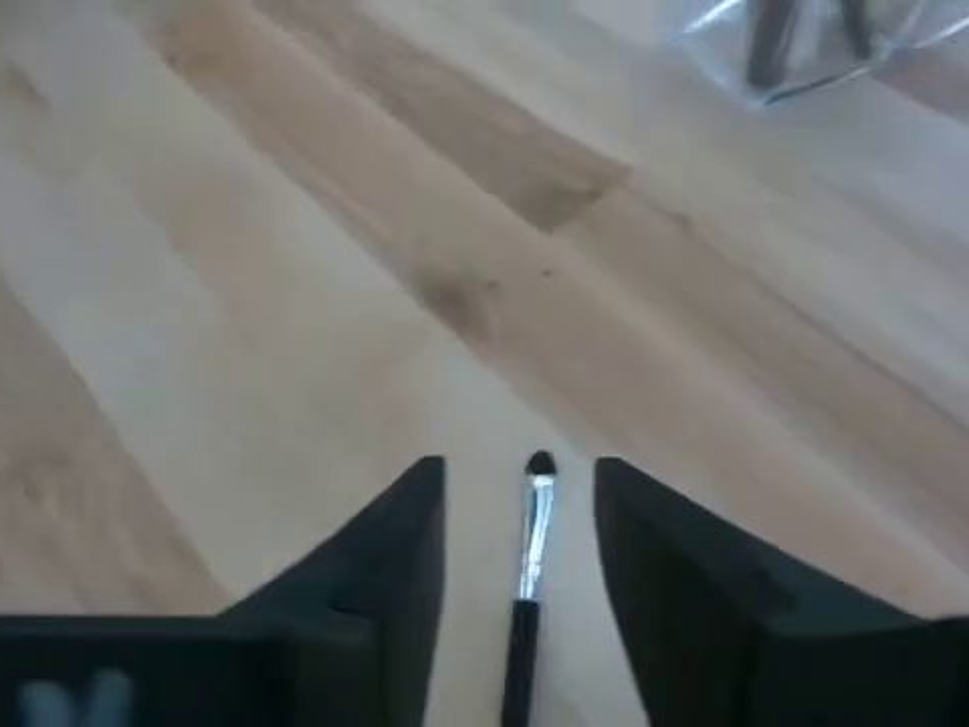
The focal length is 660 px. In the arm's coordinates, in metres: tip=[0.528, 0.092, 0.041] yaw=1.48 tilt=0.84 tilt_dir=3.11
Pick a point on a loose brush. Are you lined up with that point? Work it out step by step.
Loose brush: pixel (529, 550)
Going straight down, the gripper lands at: (515, 548)
Gap right in the image ≈ 0.004 m
Gap up in the image ≈ -0.001 m
Image right, in the arm's axes = (cos(yaw), sin(yaw)) = (cos(1.48), sin(1.48)) = (0.091, 0.996)
Image up, in the arm's axes = (-sin(yaw), cos(yaw)) = (-0.996, 0.091)
Move = gap right × image right + gap up × image up = 0.004 × (0.091, 0.996) + (-0.001) × (-0.996, 0.091) = (0.001, 0.004) m
Target = tip + move = (0.528, 0.092) + (0.001, 0.004) = (0.529, 0.096) m
Distance to move = √(0.001² + 0.004²) = 0.004 m
Lined up (within 0.02 m)? 0.004 < 0.02, so yes
